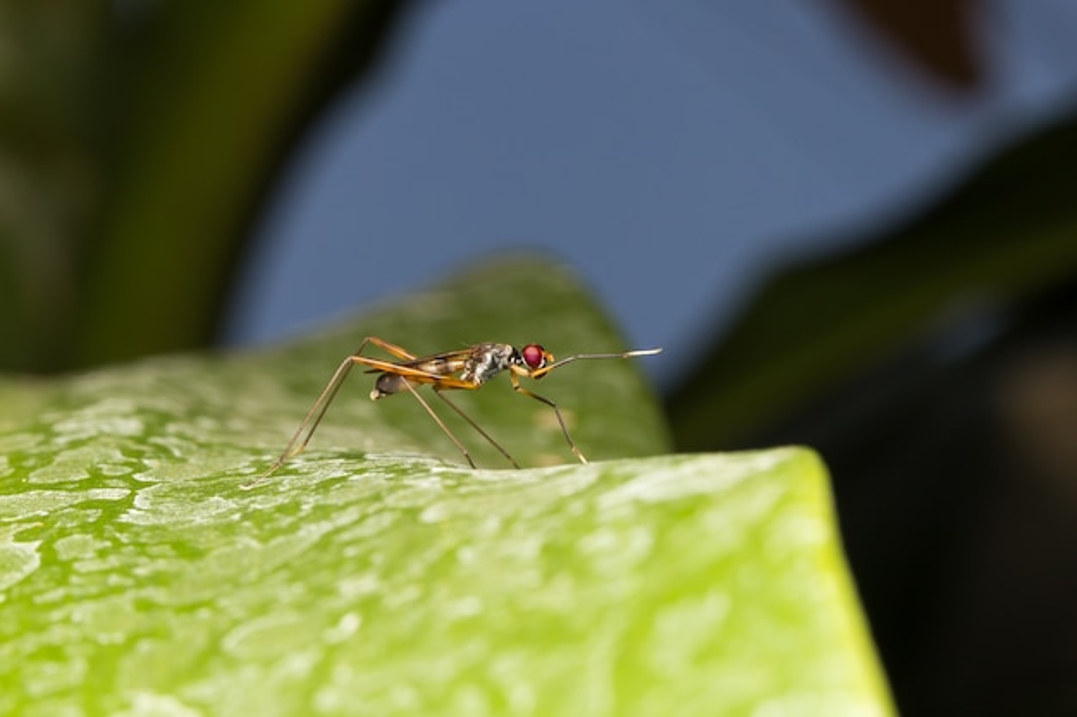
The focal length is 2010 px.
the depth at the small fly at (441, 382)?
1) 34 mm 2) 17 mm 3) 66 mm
3)

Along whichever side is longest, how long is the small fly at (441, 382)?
12 mm

